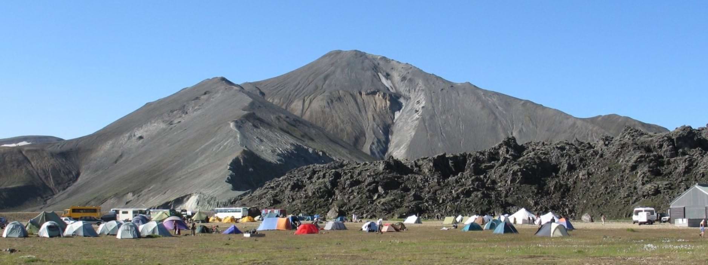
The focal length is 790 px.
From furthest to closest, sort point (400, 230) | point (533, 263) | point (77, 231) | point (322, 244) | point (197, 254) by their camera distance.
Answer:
point (400, 230)
point (77, 231)
point (322, 244)
point (197, 254)
point (533, 263)

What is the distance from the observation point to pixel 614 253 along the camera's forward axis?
33625 millimetres

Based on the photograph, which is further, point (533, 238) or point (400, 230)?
point (400, 230)

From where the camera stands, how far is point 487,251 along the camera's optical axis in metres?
35.6

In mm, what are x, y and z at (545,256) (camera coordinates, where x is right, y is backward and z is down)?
(7819, -32219, 5064)

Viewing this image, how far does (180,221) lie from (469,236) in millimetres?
22158

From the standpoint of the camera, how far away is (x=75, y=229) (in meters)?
52.0

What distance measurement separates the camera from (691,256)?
30.8 m

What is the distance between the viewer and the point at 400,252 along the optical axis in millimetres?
35875

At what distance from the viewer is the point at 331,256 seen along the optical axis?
110 ft

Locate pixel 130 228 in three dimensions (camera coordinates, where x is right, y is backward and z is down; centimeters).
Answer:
(-1378, -4856, 589)

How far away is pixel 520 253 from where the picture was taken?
33.7 metres

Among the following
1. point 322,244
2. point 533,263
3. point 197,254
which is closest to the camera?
point 533,263

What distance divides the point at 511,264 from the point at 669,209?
2228 inches

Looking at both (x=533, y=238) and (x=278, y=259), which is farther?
(x=533, y=238)

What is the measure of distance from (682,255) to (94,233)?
122ft

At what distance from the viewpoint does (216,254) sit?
35.0 m

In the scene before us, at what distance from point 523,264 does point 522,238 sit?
58.1 feet

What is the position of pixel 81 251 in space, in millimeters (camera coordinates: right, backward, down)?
(-12575, -36406, 5513)

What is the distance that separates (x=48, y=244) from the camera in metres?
42.4

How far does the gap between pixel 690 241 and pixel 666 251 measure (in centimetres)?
864

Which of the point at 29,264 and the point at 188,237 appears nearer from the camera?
the point at 29,264

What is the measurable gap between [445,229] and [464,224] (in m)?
14.8
